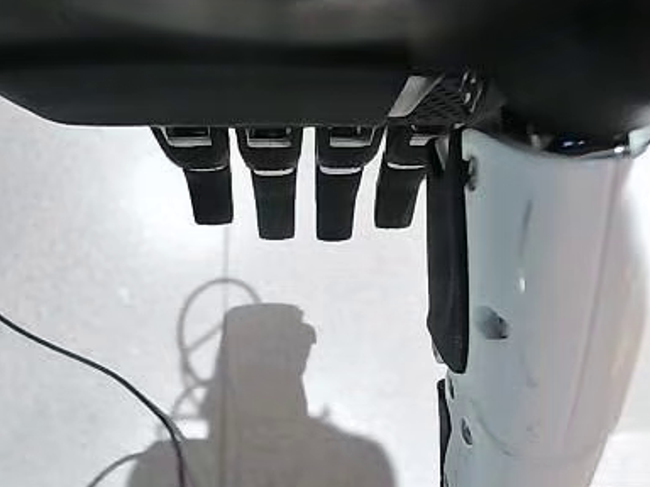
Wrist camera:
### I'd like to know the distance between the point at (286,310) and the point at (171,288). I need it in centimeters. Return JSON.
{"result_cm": 12.1}

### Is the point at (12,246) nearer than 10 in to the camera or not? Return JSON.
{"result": false}

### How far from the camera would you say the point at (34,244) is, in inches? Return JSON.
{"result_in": 22.4}

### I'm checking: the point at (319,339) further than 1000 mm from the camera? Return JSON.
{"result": false}

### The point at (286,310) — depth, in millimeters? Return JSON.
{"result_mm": 562}

